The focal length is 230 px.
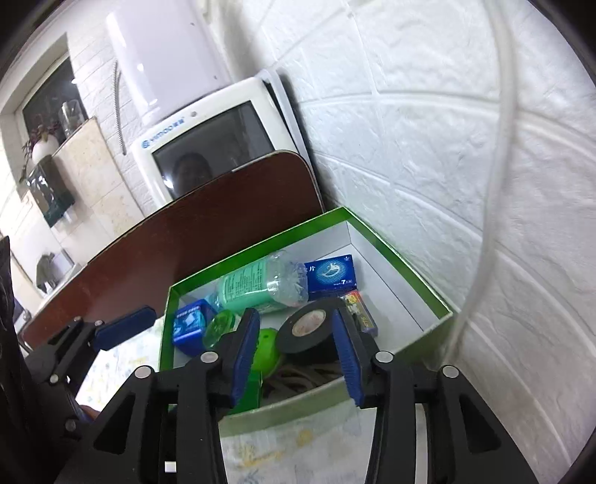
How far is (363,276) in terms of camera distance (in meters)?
0.306

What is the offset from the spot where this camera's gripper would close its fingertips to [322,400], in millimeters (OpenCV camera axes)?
(21, 89, 38)

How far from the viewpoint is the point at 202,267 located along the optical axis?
1.113 feet

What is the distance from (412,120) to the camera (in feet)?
0.398

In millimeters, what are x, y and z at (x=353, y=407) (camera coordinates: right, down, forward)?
(55, 148, 183)

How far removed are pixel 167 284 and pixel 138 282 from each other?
2.09 inches

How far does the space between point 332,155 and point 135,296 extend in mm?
384

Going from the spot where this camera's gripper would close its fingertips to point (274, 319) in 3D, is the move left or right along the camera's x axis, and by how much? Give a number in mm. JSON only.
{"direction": "left", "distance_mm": 30}

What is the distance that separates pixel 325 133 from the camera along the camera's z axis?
251 millimetres

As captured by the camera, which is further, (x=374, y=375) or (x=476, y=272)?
(x=476, y=272)

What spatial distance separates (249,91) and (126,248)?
0.308 m

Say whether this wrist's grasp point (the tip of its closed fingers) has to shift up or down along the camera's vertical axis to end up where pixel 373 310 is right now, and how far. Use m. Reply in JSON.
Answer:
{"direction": "down", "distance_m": 0.032}

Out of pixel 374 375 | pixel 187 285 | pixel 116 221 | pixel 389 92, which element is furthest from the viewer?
pixel 116 221

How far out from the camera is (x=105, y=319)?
318 millimetres

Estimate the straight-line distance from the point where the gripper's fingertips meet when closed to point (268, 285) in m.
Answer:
0.123

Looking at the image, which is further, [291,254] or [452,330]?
[291,254]

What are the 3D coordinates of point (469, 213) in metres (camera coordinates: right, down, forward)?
(0.111, -0.026, 0.116)

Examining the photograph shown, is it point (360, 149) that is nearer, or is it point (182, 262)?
point (360, 149)

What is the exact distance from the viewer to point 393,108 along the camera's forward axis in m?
0.131

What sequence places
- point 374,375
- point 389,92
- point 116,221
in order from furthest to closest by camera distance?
point 116,221, point 389,92, point 374,375

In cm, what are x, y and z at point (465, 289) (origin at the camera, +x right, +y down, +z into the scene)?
(13.4, 2.8, 14.5)

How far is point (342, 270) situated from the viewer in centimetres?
29.4

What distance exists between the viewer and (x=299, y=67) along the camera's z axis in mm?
205

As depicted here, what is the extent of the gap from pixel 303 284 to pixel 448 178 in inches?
7.73

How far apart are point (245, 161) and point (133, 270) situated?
0.250m

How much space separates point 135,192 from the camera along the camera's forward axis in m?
0.674

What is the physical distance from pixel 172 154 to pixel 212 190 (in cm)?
10.0
